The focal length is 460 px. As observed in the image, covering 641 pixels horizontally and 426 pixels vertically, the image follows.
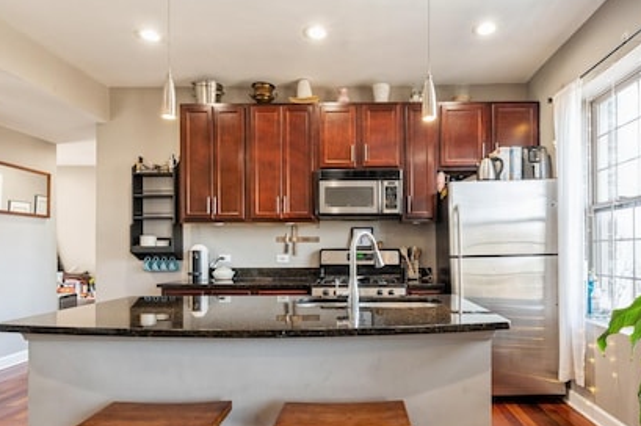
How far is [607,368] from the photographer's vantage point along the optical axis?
2657 millimetres

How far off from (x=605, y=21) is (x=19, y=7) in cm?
372

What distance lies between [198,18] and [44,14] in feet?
3.28

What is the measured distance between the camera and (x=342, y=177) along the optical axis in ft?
13.1

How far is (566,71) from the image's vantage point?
3.38 meters

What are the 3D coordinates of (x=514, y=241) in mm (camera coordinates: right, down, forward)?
(1463, 222, 3297)

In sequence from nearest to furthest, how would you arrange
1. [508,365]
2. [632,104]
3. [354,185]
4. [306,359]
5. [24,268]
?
1. [306,359]
2. [632,104]
3. [508,365]
4. [354,185]
5. [24,268]

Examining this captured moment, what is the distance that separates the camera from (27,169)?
4.94m

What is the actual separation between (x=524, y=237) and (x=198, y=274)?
9.26 feet

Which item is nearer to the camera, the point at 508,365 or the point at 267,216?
the point at 508,365

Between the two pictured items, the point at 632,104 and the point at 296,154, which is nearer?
the point at 632,104

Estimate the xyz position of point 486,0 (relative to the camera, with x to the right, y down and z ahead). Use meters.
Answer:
(1.06, -1.33, 2.93)

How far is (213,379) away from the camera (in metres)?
1.71

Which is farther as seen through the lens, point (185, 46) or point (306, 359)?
point (185, 46)

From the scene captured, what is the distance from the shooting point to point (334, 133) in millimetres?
4118

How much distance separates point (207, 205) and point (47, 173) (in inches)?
87.5

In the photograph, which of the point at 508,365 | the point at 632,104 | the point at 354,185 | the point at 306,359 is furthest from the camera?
the point at 354,185

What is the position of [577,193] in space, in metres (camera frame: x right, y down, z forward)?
(1.77, -0.13, 3.02)

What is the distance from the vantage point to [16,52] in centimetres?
351

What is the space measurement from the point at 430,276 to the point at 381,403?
2.78 meters

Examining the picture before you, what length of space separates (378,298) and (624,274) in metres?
1.58

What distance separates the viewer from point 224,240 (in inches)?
177

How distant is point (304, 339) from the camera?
162cm
